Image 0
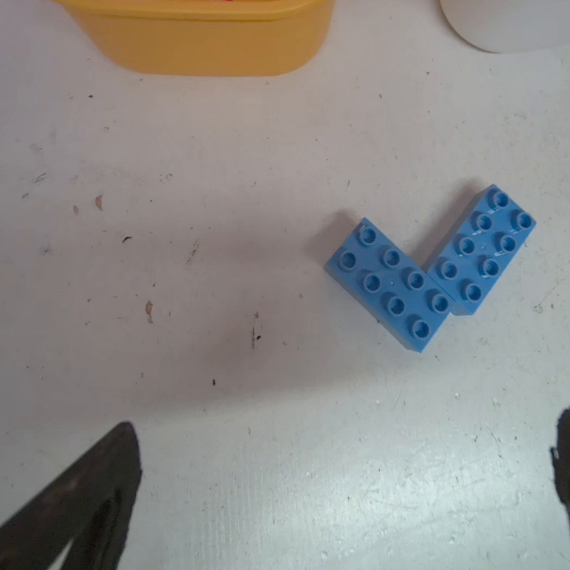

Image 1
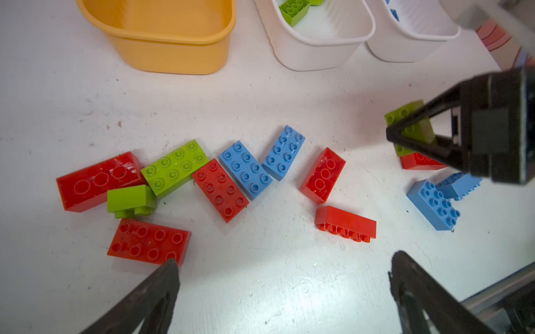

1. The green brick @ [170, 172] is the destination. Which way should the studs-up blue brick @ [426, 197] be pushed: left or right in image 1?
Left
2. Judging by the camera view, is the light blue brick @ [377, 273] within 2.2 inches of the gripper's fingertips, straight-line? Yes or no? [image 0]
No
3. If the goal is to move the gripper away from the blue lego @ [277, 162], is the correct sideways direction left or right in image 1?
Left
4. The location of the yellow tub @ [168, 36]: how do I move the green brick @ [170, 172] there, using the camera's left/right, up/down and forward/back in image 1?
Left: 0.1 inches, up: 5.3 inches, back: 0.0 inches
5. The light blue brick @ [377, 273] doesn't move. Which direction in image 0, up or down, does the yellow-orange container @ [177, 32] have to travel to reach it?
Down
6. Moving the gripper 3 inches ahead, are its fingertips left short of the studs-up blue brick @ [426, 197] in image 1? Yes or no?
Yes
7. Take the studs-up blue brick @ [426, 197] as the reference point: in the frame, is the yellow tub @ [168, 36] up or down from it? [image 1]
Up
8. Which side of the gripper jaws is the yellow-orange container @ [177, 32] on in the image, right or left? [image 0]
Left
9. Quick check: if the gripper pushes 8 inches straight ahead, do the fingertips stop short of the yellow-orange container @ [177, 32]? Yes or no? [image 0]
No
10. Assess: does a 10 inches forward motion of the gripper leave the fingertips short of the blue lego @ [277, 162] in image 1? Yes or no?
No
